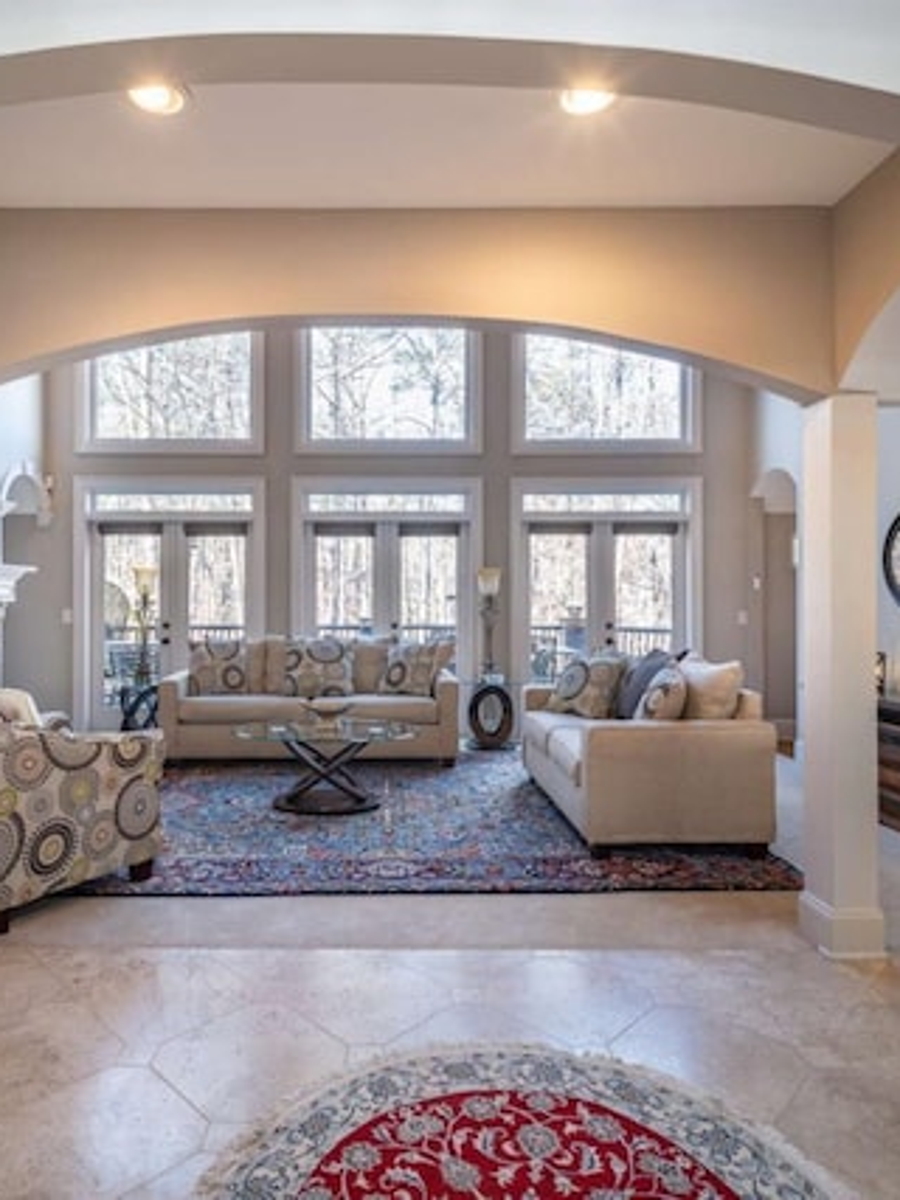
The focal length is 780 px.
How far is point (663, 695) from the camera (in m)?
3.96
